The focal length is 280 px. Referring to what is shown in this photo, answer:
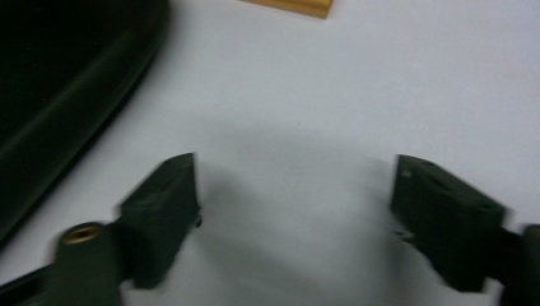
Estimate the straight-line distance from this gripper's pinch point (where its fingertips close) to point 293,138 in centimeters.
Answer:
1.5

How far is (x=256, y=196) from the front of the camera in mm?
107

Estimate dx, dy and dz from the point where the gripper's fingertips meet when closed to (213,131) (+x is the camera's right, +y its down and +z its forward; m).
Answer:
(-0.034, -0.016, 0.010)

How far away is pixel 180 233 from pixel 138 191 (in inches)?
0.64

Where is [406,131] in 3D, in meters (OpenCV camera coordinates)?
(0.061, -0.009, 0.122)

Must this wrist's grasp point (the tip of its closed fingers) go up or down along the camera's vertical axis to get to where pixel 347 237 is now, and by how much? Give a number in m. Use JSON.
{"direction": "down", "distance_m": 0.024}

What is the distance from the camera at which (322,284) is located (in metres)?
0.092

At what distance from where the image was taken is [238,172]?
11.3cm

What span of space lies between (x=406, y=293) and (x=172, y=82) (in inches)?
5.20

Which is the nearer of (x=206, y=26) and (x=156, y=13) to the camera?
(x=156, y=13)

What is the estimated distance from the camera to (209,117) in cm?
12.6

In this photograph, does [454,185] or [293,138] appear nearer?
[454,185]

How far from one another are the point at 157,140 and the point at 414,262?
0.111 meters

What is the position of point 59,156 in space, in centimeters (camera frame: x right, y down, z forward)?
(-7.8, 0.1, 10.2)

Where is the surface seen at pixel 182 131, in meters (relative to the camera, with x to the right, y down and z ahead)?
(-0.038, -0.009, 0.122)

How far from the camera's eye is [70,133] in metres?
0.104

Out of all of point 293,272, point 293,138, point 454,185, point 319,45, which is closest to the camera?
point 454,185

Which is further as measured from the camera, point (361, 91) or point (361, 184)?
point (361, 91)

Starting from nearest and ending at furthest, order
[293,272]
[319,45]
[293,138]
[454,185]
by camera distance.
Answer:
[454,185] < [293,272] < [293,138] < [319,45]

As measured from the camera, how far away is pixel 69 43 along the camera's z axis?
0.391ft

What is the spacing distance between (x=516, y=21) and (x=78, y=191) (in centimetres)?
24.3

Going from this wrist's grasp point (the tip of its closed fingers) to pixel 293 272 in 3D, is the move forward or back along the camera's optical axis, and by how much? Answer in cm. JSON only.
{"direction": "back", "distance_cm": 1.8}

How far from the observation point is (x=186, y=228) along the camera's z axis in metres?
0.078

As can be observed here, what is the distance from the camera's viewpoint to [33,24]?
12.6 cm

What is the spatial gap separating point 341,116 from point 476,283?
8.0 cm

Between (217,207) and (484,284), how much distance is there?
3.21 inches

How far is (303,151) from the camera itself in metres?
0.117
